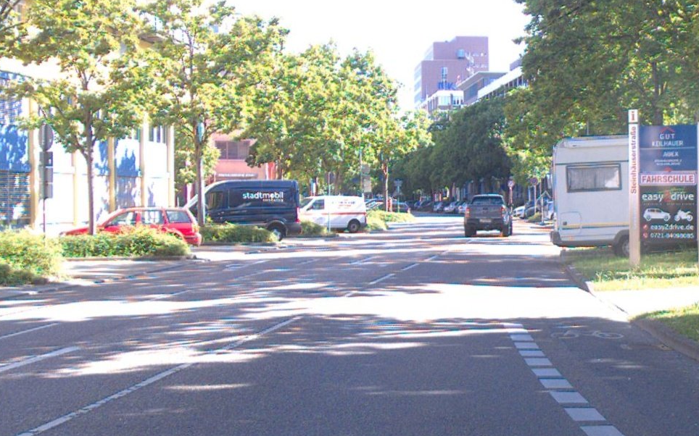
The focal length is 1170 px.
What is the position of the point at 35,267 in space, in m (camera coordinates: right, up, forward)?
(-6.74, -1.02, 26.22)

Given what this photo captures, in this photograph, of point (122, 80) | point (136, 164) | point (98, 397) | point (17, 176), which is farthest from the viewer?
point (136, 164)

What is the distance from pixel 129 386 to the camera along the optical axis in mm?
10307

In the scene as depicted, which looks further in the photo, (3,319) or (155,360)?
(3,319)

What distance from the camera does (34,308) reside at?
20.0 m

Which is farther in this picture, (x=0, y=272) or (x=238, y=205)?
(x=238, y=205)

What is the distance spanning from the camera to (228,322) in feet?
52.2

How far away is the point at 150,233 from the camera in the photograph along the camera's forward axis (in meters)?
35.5

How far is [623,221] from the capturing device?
28121 mm

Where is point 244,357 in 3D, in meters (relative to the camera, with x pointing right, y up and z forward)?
(-1.04, -1.33, 11.94)

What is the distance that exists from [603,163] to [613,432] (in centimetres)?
2090

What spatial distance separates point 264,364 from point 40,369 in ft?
7.42

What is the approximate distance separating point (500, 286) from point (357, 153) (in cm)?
4974

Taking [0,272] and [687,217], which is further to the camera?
[0,272]

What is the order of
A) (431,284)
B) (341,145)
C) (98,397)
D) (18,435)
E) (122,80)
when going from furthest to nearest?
(341,145), (122,80), (431,284), (98,397), (18,435)

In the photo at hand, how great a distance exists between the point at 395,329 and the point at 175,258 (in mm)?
21493

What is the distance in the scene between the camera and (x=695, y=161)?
22953 millimetres

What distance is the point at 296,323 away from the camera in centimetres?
1540

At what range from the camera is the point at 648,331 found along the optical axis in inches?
560

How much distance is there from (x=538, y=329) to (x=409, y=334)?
1690 millimetres

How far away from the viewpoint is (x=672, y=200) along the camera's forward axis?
23.3 metres

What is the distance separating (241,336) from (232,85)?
29887mm

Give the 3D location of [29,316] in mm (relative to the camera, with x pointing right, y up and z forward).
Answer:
(-4833, -1434, 18484)
